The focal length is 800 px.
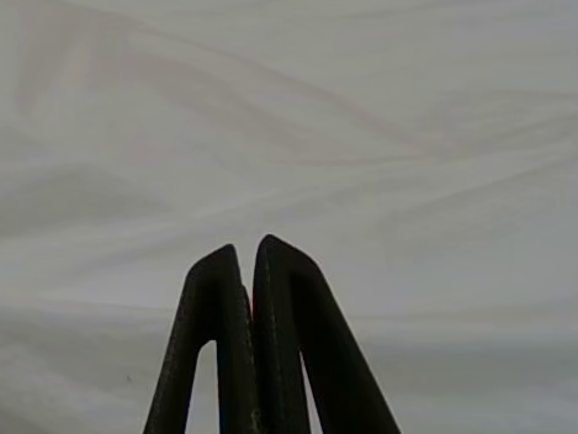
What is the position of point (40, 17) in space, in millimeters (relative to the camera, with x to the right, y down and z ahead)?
(-129, -103, 416)

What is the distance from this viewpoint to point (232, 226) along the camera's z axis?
14.21 inches

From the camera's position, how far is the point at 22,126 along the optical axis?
14.27 inches

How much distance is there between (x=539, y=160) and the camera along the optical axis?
0.39 meters

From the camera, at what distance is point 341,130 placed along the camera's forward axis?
1.387ft

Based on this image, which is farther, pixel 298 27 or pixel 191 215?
pixel 298 27

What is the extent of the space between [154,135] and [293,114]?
0.08 meters

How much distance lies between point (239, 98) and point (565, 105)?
168mm

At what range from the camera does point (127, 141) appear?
0.38 m

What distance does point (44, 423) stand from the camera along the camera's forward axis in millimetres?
337

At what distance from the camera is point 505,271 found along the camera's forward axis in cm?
34.2

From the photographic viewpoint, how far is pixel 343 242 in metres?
0.35

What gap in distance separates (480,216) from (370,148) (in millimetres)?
74

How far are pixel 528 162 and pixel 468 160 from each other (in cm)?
2.6

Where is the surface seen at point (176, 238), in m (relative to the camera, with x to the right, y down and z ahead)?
(-0.050, 0.010, 0.357)

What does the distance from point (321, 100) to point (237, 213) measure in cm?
10.7

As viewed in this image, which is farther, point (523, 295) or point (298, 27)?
point (298, 27)

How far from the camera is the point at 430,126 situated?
0.44m

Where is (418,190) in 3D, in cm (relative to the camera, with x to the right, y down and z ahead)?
(5.7, -1.1, 37.6)

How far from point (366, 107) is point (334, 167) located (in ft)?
0.22
